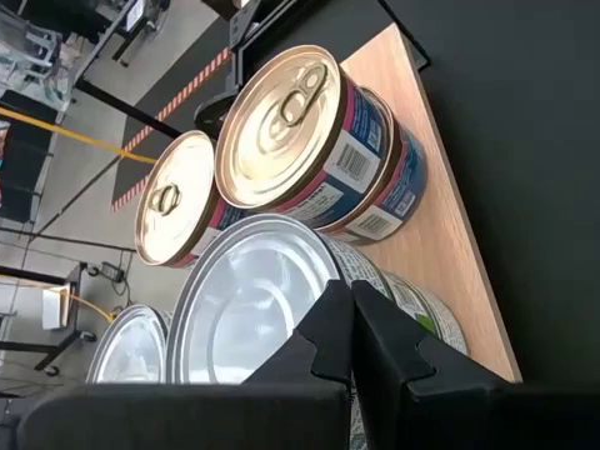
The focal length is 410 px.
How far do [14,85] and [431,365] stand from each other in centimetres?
591.2

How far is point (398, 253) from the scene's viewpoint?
223mm

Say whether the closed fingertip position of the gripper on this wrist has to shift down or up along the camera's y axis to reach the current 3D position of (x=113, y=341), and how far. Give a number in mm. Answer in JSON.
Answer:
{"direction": "down", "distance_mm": 41}

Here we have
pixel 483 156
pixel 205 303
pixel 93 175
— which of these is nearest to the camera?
pixel 205 303

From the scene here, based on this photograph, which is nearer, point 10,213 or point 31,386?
point 31,386

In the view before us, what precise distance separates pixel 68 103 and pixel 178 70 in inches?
120.15

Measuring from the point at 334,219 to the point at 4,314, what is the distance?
415.4 centimetres

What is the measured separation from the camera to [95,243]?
3.05m

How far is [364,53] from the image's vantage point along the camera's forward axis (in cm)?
29.1

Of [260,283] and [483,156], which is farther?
[483,156]

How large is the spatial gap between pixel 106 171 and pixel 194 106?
124.0 cm

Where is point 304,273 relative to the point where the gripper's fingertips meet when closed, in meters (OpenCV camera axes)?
(-0.013, -0.005, 0.019)

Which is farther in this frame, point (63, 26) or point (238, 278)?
point (63, 26)

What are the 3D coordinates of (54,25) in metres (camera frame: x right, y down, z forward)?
(-2.534, -2.061, 4.274)

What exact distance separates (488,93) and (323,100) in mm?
149

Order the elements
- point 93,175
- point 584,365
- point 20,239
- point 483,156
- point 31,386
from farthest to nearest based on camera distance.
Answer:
point 20,239 → point 93,175 → point 31,386 → point 483,156 → point 584,365

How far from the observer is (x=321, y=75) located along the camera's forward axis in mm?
180

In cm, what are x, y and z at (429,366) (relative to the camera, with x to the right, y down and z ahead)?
(2.0, 2.2, 6.0)

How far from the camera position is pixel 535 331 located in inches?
8.05

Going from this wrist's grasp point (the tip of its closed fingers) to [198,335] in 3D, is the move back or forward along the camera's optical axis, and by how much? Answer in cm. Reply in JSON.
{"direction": "forward", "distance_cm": 4.5}

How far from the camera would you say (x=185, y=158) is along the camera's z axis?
0.25m

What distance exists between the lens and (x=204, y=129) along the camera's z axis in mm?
485

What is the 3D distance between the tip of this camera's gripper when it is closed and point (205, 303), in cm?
6.9

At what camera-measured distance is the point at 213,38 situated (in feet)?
8.94

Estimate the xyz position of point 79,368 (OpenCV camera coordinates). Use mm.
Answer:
(-1342, 873, 2497)

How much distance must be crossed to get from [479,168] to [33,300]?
3714 millimetres

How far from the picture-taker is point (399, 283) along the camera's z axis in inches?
6.47
